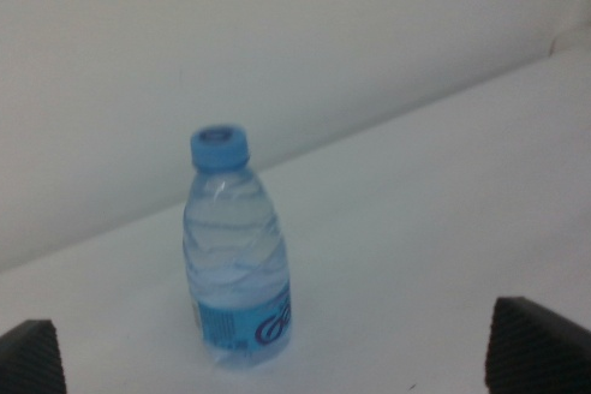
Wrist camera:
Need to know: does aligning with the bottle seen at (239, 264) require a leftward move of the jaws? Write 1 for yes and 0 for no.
1
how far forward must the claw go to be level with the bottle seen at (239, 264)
~18.6 cm
